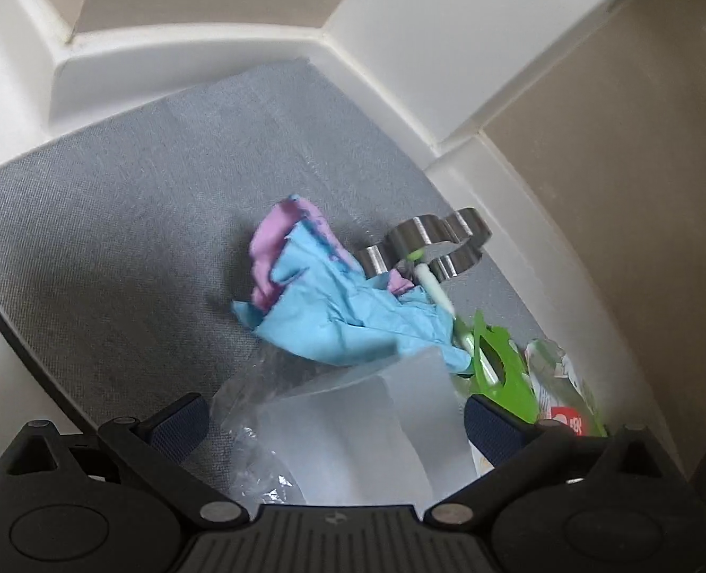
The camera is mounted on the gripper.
The metal flower-shaped cutter near (428, 246) appears at a camera distance of 18.7 centimeters.
Point (611, 85) sits 31.2 centimeters from the camera.
The 3D distance between the metal flower-shaped cutter near (428, 246) and point (171, 475) comes to 15.2 centimeters.
